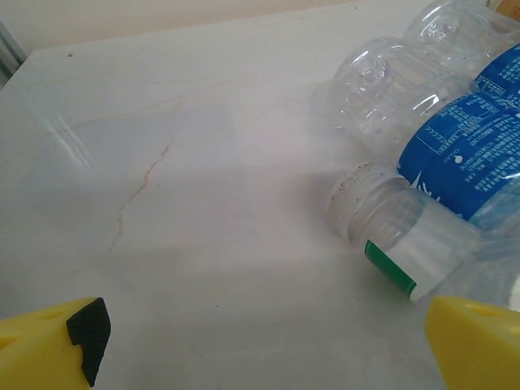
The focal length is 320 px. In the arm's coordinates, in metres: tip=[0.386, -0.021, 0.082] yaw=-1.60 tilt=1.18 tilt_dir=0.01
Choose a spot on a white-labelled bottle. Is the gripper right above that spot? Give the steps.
White-labelled bottle: at (432, 253)
Spot straight below the gripper: (280, 369)
Offset right in the picture ~ 0.065 m
Offset up in the picture ~ 0.031 m
Picture right, in the arm's axes = (cos(yaw), sin(yaw)) = (cos(-1.60), sin(-1.60)) = (-0.029, -1.000)
Picture up, in the arm's axes = (-sin(yaw), cos(yaw)) = (1.000, -0.029)
Move = offset right * picture right + offset up * picture up = 0.065 * (-0.029, -1.000) + 0.031 * (1.000, -0.029) = (0.029, -0.066) m
New position = tip + move = (0.386, -0.021) + (0.029, -0.066) = (0.415, -0.087) m
Length of the move = sqrt(0.029**2 + (-0.066)**2) = 0.072 m
Lined up (within 0.02 m)? 0.072 >= 0.02, so no
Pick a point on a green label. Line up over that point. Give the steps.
Green label: at (388, 268)
Spot straight below the gripper: (280, 369)
Offset right in the picture ~ 0.050 m
Offset up in the picture ~ 0.031 m
Picture right, in the arm's axes = (cos(yaw), sin(yaw)) = (cos(-1.60), sin(-1.60)) = (-0.029, -1.000)
Picture up, in the arm's axes = (-sin(yaw), cos(yaw)) = (1.000, -0.029)
Move = offset right * picture right + offset up * picture up = 0.050 * (-0.029, -1.000) + 0.031 * (1.000, -0.029) = (0.030, -0.051) m
New position = tip + move = (0.386, -0.021) + (0.030, -0.051) = (0.416, -0.072) m
Length of the move = sqrt(0.030**2 + (-0.051)**2) = 0.059 m
Already lined up (within 0.02 m)? 0.059 >= 0.02, so no
